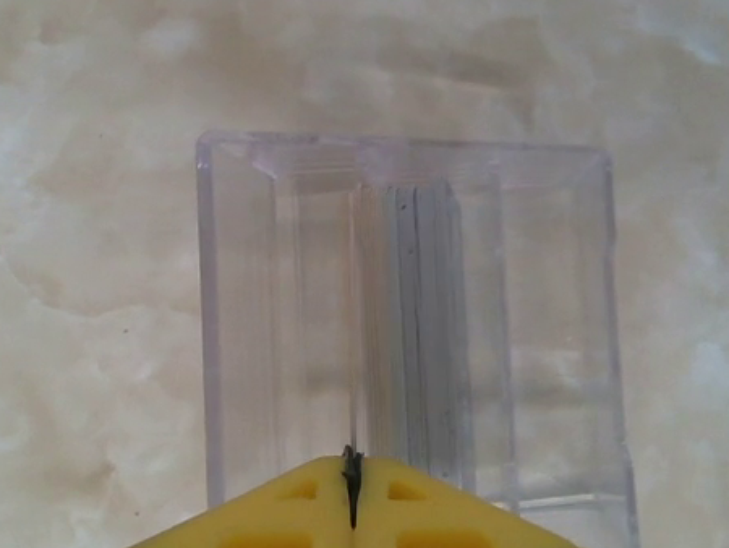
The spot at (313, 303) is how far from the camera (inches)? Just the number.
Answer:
7.5
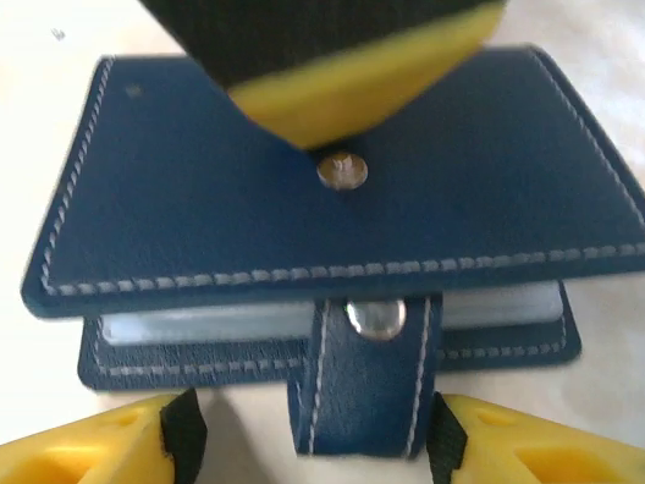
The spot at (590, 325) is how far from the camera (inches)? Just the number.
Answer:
4.3
